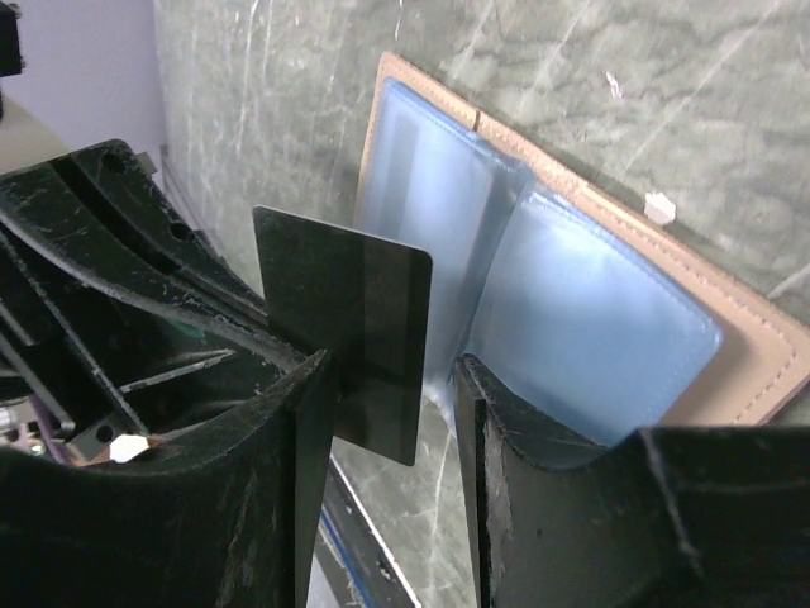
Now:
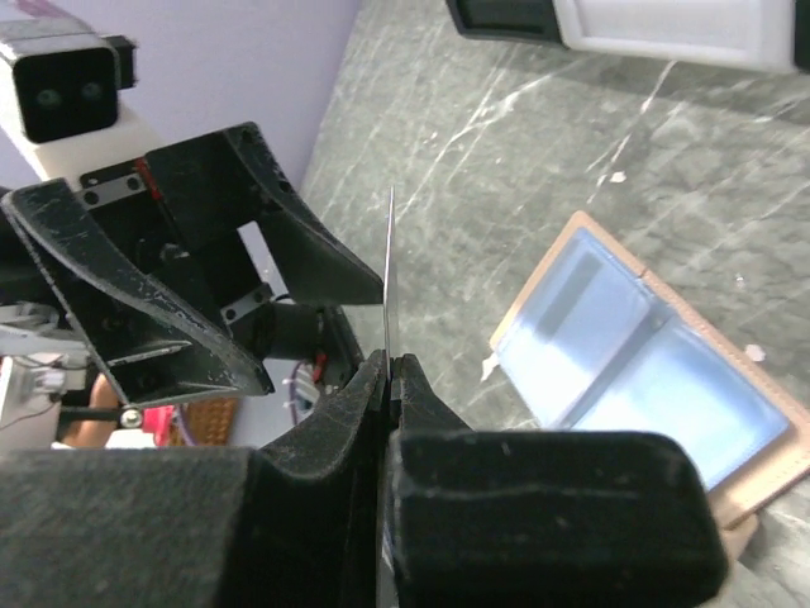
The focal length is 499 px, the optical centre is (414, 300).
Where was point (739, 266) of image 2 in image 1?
[608, 58]
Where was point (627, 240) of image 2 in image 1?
[451, 75]
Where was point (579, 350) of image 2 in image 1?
hidden
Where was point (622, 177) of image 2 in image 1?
out of view
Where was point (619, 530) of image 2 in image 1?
on the gripper
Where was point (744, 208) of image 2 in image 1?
out of view
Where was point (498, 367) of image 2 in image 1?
hidden
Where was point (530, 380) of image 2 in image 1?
hidden
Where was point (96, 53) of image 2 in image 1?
out of view
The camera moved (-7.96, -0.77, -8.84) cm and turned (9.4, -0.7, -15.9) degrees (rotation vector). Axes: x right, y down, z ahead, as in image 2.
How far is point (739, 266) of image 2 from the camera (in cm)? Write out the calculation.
In image 1: (608, 58)
Lens distortion: small
Corrected for the turn = (608, 58) rotated by (-9.4, 0.7, 15.9) degrees = (650, 209)
Parallax in x = 650 - 739 = -89 px
Pixels from centre = 650 - 414 = 236 px
Depth = (focal length × move right - pixels from centre × move ahead) / parallax = (499 × (-7.96) - 236 × (-8.84)) / (-89) = (-3972.04 - (-2086.24)) / (-89) = -1885.8 / (-89) = 21.2 cm
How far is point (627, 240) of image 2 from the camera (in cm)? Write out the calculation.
In image 1: (451, 75)
Lens distortion: small
Corrected for the turn = (451, 75) rotated by (-9.4, 0.7, 15.9) degrees = (501, 184)
Parallax in x = 501 - 627 = -126 px
Pixels from centre = 501 - 414 = 87 px
Depth = (focal length × move right - pixels from centre × move ahead) / parallax = (499 × (-7.96) - 87 × (-8.84)) / (-126) = (-3972.04 - (-769.08)) / (-126) = -3202.96 / (-126) = 25.4 cm
